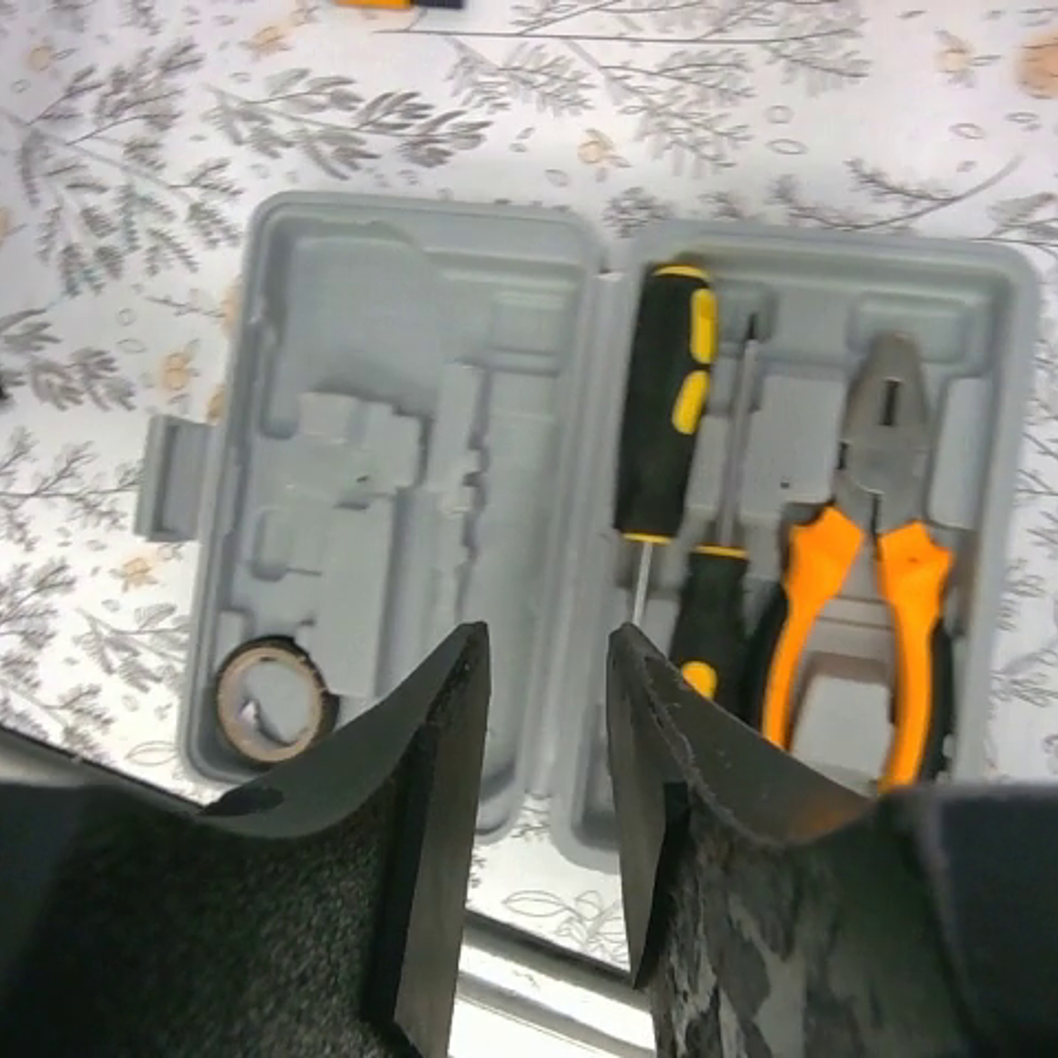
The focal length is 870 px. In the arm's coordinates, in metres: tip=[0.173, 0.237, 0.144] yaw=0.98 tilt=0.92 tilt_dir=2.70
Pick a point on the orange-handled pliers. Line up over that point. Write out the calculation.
Orange-handled pliers: pixel (909, 578)
Where the gripper would land: (631, 610)
Offset right in the image ≈ 0.083 m
Offset up in the image ≈ 0.011 m
Image right, in the arm's axes = (cos(yaw), sin(yaw)) = (cos(0.98), sin(0.98)) = (0.557, 0.830)
Image up, in the arm's axes = (-sin(yaw), cos(yaw)) = (-0.830, 0.557)
Move = offset right × image right + offset up × image up = 0.083 × (0.557, 0.830) + 0.011 × (-0.830, 0.557) = (0.037, 0.075) m
Target = tip + move = (0.173, 0.237) + (0.037, 0.075) = (0.210, 0.312) m
Length of the move = √(0.037² + 0.075²) = 0.084 m
Already lined up (within 0.02 m)? 0.084 ≥ 0.02, so no
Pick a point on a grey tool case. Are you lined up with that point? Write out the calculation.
Grey tool case: pixel (391, 331)
Where the gripper would land: (631, 610)
Offset right in the image ≈ -0.081 m
Offset up in the image ≈ 0.095 m
Image right, in the arm's axes = (cos(yaw), sin(yaw)) = (cos(0.98), sin(0.98)) = (0.557, 0.830)
Image up, in the arm's axes = (-sin(yaw), cos(yaw)) = (-0.830, 0.557)
Move = offset right × image right + offset up × image up = -0.081 × (0.557, 0.830) + 0.095 × (-0.830, 0.557) = (-0.124, -0.014) m
Target = tip + move = (0.173, 0.237) + (-0.124, -0.014) = (0.049, 0.223) m
Length of the move = √((-0.124)² + (-0.014)²) = 0.125 m
Lined up (within 0.02 m)? 0.125 ≥ 0.02, so no
